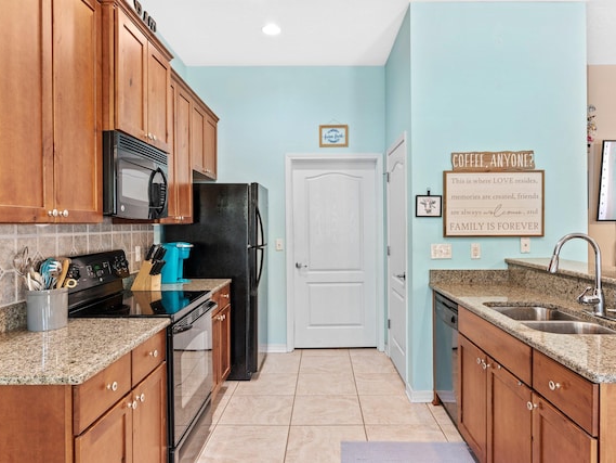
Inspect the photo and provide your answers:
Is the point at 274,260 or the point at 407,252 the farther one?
the point at 274,260

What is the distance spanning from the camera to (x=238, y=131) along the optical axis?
4124mm

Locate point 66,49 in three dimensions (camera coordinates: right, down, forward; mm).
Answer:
(-972, -734, 1663)

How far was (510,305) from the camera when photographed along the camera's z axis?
223cm

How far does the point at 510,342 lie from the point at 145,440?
1619mm

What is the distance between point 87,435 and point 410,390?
233cm

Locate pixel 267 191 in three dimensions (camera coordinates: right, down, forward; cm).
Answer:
(-40, -41, 410)

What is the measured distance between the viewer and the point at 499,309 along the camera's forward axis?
86.9 inches

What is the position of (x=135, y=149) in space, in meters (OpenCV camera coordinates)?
(-0.88, -0.42, 2.10)

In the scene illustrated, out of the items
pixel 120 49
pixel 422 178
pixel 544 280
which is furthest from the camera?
pixel 422 178

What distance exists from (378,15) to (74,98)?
2.34 metres

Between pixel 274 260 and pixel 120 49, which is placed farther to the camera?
pixel 274 260

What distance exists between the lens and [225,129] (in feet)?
13.6

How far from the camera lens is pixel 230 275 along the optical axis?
3342 mm

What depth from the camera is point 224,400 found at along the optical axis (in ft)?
10.1

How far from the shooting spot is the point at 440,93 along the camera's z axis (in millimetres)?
2939

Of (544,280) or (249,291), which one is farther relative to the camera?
(249,291)

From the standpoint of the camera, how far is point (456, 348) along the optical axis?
248 cm

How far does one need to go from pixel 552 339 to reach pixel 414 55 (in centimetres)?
224

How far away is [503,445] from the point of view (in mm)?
1777

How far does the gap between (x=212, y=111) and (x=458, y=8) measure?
241cm

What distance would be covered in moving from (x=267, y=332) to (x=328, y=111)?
234cm

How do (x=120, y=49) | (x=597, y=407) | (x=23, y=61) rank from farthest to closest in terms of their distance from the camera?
1. (x=120, y=49)
2. (x=23, y=61)
3. (x=597, y=407)
